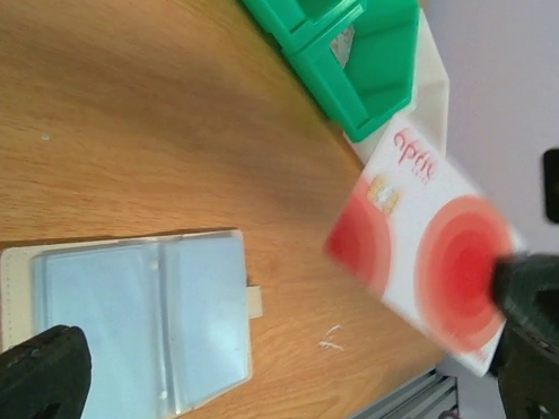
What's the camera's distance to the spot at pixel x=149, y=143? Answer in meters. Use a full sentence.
The distance from the camera to the spot at pixel x=149, y=143 is 0.258 m.
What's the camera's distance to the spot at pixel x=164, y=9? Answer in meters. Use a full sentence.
The distance from the camera to the spot at pixel x=164, y=9 is 0.275 m.
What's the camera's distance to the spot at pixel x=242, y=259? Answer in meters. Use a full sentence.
The distance from the camera to the spot at pixel x=242, y=259 is 0.300 m.
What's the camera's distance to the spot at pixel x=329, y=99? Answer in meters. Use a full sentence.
The distance from the camera to the spot at pixel x=329, y=99 is 0.386 m.
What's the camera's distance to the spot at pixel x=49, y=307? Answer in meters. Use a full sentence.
The distance from the camera to the spot at pixel x=49, y=307 is 0.198 m.
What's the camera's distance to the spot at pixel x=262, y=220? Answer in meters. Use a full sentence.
The distance from the camera to the spot at pixel x=262, y=220 is 0.341 m.
